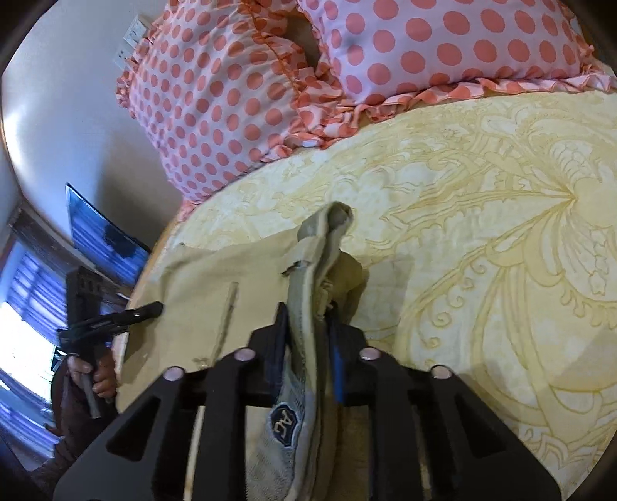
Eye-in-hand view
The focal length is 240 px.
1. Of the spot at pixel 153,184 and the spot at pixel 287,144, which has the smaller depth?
the spot at pixel 287,144
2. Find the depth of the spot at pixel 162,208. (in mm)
834 mm
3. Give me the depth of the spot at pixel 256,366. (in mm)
74 mm
